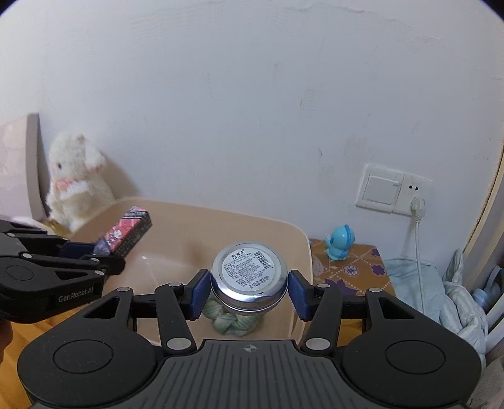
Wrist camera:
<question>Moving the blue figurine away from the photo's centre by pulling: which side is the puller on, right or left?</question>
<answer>right</answer>
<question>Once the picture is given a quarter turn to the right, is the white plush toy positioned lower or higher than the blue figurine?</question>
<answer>higher</answer>
